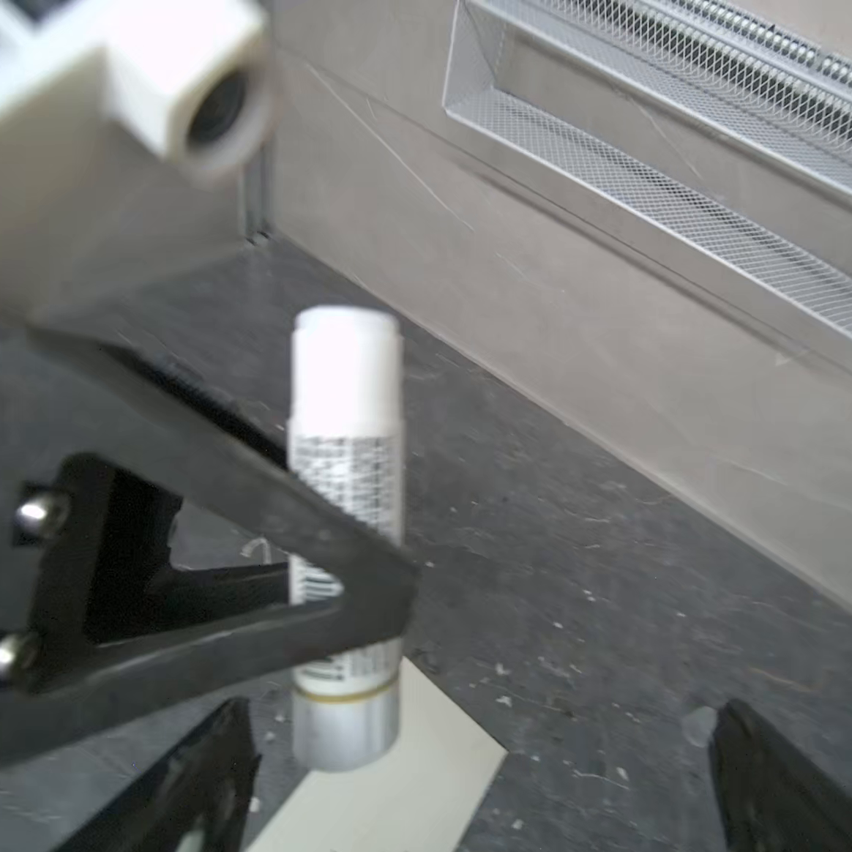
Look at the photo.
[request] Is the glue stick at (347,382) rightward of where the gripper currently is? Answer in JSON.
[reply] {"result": false}
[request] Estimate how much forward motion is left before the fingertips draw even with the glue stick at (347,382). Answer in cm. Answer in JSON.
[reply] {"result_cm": 3.4}
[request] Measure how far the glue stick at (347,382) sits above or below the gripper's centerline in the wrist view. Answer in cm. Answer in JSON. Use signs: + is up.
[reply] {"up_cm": 5.2}
